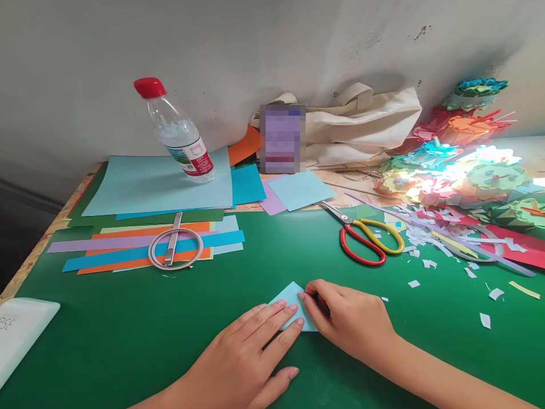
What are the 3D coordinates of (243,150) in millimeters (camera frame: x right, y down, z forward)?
(-67, -160, 401)

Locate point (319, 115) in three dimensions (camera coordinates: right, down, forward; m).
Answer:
(0.085, -0.218, 0.346)

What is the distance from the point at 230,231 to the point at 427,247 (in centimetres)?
32.4

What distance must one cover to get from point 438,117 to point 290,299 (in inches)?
20.17

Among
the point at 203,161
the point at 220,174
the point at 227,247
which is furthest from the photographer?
the point at 220,174

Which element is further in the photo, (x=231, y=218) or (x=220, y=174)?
(x=220, y=174)

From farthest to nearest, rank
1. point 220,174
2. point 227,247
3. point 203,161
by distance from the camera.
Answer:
1. point 220,174
2. point 203,161
3. point 227,247

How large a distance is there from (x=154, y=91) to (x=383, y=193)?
0.430m

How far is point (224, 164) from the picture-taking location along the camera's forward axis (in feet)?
1.360

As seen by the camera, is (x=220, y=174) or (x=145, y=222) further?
(x=220, y=174)

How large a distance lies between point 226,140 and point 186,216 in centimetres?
25.2

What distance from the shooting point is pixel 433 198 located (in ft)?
1.127

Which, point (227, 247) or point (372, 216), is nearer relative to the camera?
point (227, 247)

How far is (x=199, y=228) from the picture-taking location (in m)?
0.322

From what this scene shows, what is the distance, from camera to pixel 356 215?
35.0 cm

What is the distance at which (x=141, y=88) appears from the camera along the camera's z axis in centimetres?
20.4

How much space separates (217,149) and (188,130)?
0.171m

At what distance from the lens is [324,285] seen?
0.785 feet

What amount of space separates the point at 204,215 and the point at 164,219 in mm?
76

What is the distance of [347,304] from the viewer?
20.8cm

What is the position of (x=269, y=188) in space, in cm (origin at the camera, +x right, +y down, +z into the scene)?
(-0.9, -4.6, 38.8)

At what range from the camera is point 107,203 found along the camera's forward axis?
361 mm

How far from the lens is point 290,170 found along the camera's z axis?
0.420 metres
